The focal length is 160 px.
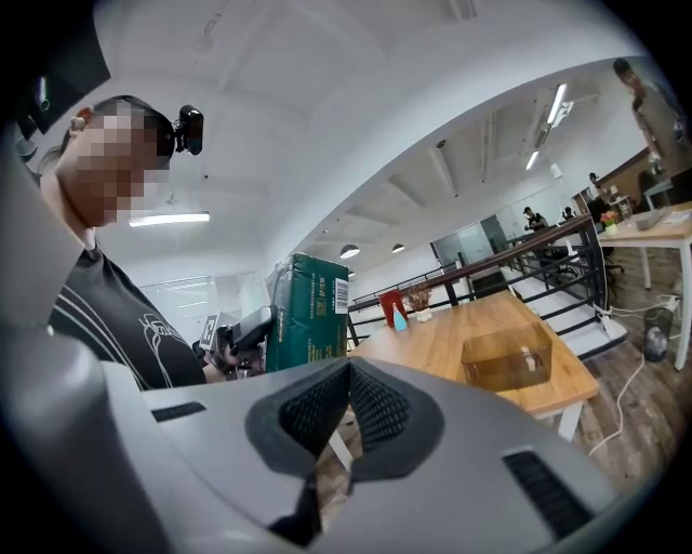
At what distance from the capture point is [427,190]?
516.7cm

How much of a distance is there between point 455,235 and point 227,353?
9.232 m

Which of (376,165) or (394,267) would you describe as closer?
(376,165)

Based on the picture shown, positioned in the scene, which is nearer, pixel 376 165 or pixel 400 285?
pixel 376 165

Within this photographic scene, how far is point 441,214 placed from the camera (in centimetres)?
650.8

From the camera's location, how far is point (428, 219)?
6737mm

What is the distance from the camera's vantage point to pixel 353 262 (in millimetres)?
8612

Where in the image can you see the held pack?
(308, 315)

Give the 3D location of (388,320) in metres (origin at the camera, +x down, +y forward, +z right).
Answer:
(0.368, 1.289, 0.329)

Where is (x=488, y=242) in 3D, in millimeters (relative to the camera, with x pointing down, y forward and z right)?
(-1588, 6347, 6707)

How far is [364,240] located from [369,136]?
19.020 feet

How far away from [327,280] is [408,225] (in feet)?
25.218

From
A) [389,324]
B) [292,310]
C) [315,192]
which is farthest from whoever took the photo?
[315,192]

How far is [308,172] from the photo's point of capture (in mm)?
2294

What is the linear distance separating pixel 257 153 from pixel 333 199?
1.709 metres

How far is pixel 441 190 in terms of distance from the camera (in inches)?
208.53

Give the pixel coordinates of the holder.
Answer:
(507, 360)

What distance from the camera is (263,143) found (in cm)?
203.3

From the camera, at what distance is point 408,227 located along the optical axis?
708.9cm
